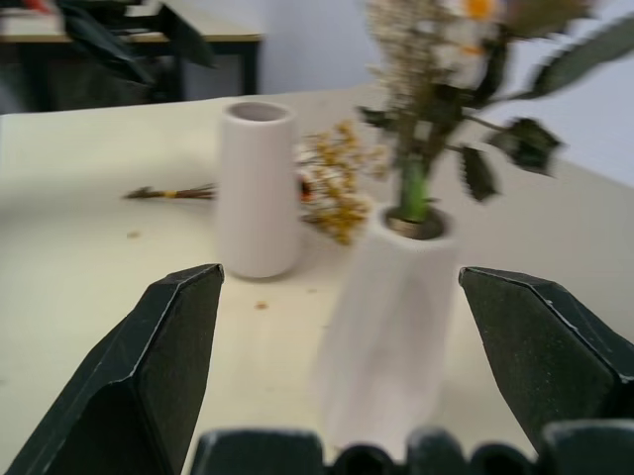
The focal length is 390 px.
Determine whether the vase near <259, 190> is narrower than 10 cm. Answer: yes
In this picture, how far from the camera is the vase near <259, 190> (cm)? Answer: about 30.6 cm
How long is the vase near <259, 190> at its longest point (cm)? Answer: about 14.7 cm
